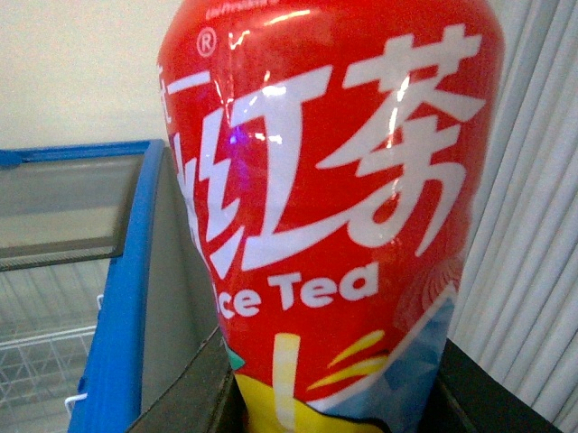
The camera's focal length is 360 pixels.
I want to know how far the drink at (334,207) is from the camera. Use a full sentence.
From where the picture was taken, the drink at (334,207) is about 5.6 centimeters away.
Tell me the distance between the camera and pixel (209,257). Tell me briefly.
Pixel (209,257) is at a depth of 6.5 centimeters.
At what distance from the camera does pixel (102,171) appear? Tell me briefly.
In camera coordinates, pixel (102,171) has a depth of 64.6 centimeters.
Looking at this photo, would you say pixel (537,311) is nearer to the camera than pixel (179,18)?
no
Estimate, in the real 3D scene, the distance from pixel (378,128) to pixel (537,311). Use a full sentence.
Taking depth into account, pixel (378,128) and pixel (537,311) are 52.3 centimeters apart.
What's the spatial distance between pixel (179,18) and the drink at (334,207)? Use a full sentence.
The vector from pixel (179,18) to the drink at (334,207) has a length of 4.3 centimeters.
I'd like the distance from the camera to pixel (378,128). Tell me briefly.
The z-distance from the camera to pixel (378,128) is 5.3 centimeters.
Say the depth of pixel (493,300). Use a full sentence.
The distance between the camera and pixel (493,300) comes out to 53.3 centimeters.
